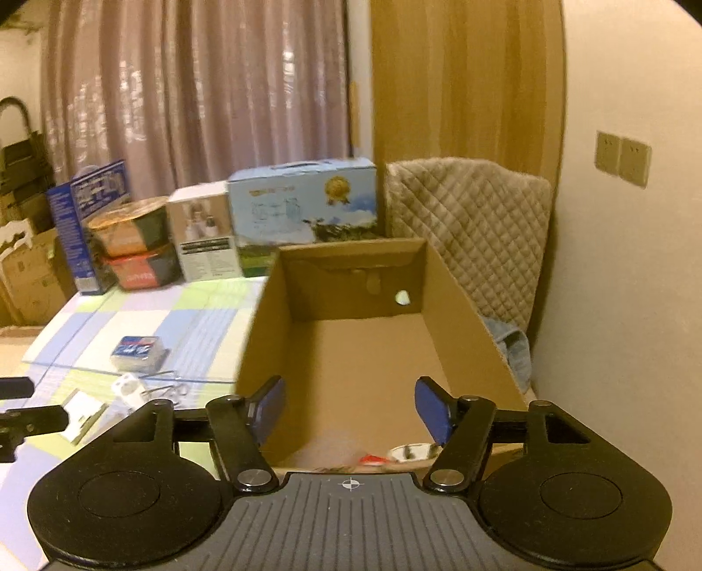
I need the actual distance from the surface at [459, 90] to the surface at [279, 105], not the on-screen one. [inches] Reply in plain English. From the surface at [459, 90] to the surface at [279, 105] it is 37.9 in.
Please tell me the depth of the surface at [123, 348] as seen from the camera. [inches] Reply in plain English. The surface at [123, 348] has a depth from the camera of 16.3 in.
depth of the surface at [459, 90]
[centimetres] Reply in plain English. The surface at [459, 90] lies at roughly 58.4 cm from the camera.
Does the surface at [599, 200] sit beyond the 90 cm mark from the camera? no
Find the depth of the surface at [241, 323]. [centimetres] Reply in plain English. The camera is separated from the surface at [241, 323] by 51.3 cm.
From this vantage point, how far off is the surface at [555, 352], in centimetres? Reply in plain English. Seen from the camera, the surface at [555, 352] lies at a depth of 78.1 cm.
